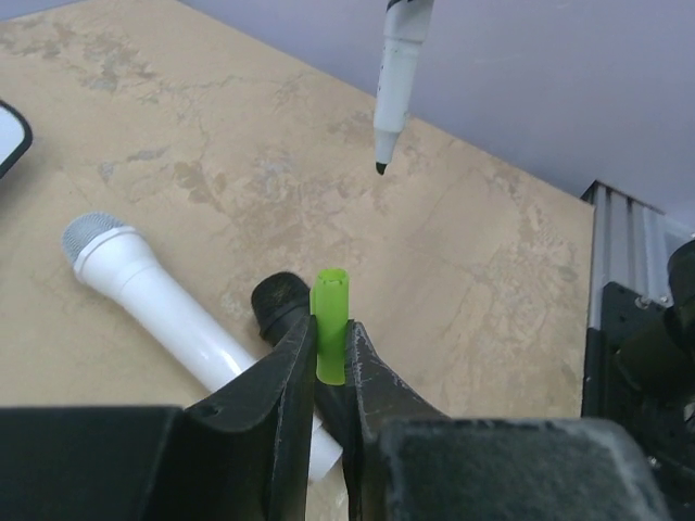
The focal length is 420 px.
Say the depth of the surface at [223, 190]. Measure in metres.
approximately 0.391 metres
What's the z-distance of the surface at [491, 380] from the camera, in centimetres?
approximately 33.8 centimetres
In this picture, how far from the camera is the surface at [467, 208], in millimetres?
approximately 472 millimetres
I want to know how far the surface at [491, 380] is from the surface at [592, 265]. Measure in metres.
approximately 0.221 metres
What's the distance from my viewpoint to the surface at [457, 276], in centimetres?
approximately 40.1 centimetres
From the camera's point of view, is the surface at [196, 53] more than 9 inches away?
yes
